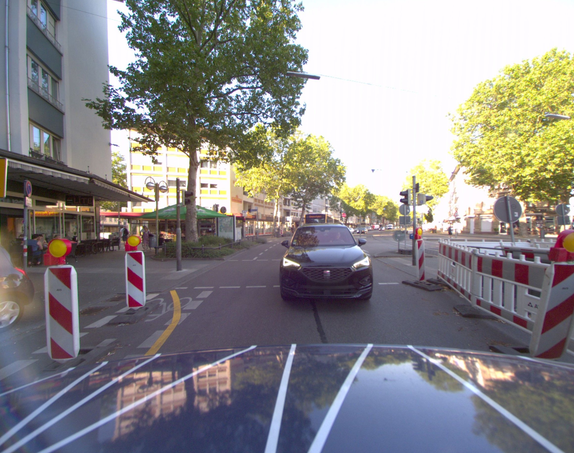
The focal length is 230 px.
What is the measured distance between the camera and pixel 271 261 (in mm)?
11098

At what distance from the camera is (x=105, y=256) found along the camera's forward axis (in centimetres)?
1334

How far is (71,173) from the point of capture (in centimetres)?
862

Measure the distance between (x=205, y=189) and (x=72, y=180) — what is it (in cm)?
2403

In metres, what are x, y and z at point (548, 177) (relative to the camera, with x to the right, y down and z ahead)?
(30.25, -5.71, 25.34)

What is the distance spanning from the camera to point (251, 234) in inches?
1607

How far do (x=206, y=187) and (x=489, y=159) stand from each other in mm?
36448

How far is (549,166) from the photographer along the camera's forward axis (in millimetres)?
22017

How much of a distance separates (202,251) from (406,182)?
60.4 metres

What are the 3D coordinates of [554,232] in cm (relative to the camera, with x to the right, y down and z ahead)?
(4434, 107, 3605)

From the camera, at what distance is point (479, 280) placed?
3439mm

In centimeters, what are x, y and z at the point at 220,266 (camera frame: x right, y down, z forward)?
(-290, 176, 990)

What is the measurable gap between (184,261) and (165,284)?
4.04 metres

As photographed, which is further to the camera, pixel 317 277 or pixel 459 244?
pixel 459 244

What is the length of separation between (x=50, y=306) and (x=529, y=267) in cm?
692

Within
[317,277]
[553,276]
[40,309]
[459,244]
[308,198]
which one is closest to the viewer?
[553,276]

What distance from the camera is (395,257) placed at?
35.9 ft

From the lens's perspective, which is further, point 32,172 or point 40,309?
point 32,172

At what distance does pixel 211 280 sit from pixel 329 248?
430 centimetres

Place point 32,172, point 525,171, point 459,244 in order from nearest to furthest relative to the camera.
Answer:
1. point 32,172
2. point 459,244
3. point 525,171

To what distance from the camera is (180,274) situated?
324 inches

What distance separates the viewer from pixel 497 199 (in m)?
38.6

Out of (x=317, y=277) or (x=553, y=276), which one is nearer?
(x=553, y=276)
